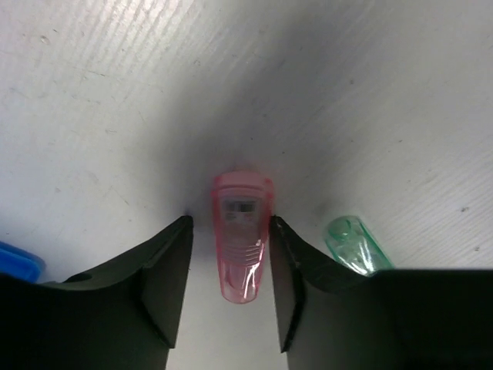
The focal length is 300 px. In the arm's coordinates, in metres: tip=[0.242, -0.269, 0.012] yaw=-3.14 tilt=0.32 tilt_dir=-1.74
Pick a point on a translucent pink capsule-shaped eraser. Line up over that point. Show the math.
Translucent pink capsule-shaped eraser: pixel (242, 193)
Where the gripper would land: (229, 222)
Gap right in the image ≈ 0.006 m
Gap up in the image ≈ 0.021 m
Image right, in the arm's axes = (cos(yaw), sin(yaw)) = (cos(-3.14), sin(-3.14)) = (-1.000, -0.002)
Image up, in the arm's axes = (-sin(yaw), cos(yaw)) = (0.002, -1.000)
Move = gap right × image right + gap up × image up = 0.006 × (-1.000, -0.002) + 0.021 × (0.002, -1.000) = (-0.006, -0.021) m
Target = tip + move = (0.242, -0.269) + (-0.006, -0.021) = (0.236, -0.290) m
Distance to move = √((-0.006)² + (-0.021)²) = 0.022 m
Lined up already (within 0.02 m)? 0.022 ≥ 0.02, so no
